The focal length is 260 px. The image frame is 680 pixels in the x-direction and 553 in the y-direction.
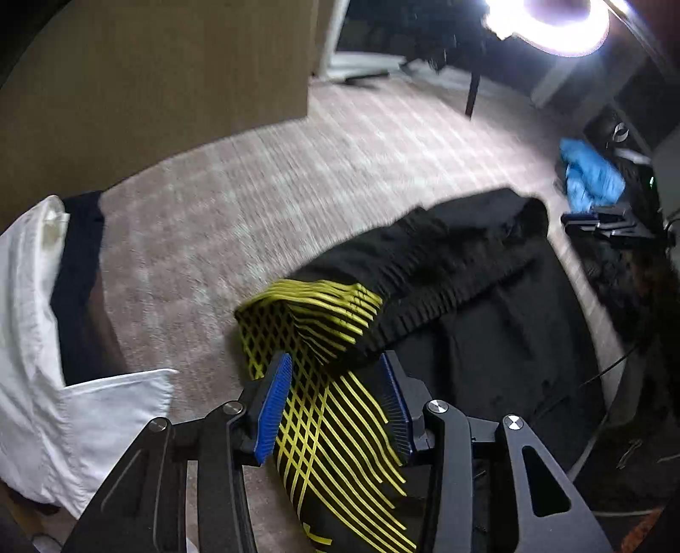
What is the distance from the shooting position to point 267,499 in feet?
0.495

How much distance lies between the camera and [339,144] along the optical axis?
264 millimetres

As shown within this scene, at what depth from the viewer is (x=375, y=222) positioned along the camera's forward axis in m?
0.240

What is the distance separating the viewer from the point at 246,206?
0.220 meters

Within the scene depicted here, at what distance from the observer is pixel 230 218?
213mm

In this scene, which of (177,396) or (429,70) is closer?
(177,396)

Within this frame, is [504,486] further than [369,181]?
No

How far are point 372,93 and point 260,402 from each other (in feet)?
1.365

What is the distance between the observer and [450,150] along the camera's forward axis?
1.002 feet

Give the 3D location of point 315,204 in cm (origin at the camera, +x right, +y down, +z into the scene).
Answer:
(-2.0, -7.7, 23.3)

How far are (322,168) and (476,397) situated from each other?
25.7 cm

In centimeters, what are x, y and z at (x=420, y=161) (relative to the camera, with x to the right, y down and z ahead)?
(10.2, -15.5, 28.2)

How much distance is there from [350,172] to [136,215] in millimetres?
223

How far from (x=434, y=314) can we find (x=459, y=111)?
399 millimetres

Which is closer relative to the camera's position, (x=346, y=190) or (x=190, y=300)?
(x=190, y=300)

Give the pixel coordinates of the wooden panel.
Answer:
(161, 85)

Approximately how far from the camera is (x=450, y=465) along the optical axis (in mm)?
50

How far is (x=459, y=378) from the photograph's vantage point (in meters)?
0.187
